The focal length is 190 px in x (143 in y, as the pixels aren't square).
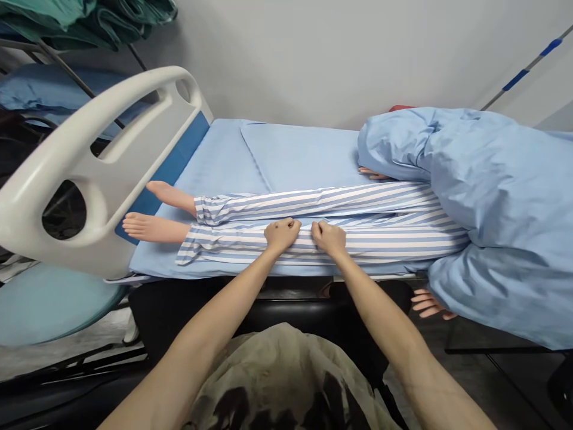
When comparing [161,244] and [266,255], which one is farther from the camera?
[161,244]

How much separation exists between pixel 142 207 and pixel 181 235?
0.17m

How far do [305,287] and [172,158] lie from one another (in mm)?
945

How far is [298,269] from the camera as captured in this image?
0.52 metres

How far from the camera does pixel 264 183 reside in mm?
691

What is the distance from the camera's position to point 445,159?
0.41 meters

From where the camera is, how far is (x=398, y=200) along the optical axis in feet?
1.81

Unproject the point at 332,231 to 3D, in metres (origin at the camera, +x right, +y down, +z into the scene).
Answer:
(0.111, 0.050, 0.420)

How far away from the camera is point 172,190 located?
0.51 metres

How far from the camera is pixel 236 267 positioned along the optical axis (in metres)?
0.53

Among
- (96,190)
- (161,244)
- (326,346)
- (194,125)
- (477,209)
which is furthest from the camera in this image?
(194,125)

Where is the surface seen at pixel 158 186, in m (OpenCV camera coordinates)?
(-0.286, -0.085, 0.484)

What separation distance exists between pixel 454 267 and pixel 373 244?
8.13 inches

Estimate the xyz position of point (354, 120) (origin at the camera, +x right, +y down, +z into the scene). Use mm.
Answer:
(457, -818, 1171)

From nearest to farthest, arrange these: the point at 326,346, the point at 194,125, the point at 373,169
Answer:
the point at 326,346, the point at 373,169, the point at 194,125

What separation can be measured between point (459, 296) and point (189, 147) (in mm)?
1027

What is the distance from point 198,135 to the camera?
824 millimetres

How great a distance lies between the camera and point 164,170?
658mm

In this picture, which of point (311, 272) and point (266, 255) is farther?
point (311, 272)

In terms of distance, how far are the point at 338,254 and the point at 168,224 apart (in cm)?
39.6

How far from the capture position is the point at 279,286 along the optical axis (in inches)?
41.96

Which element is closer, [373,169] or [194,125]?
[373,169]

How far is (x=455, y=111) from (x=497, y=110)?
81.2cm
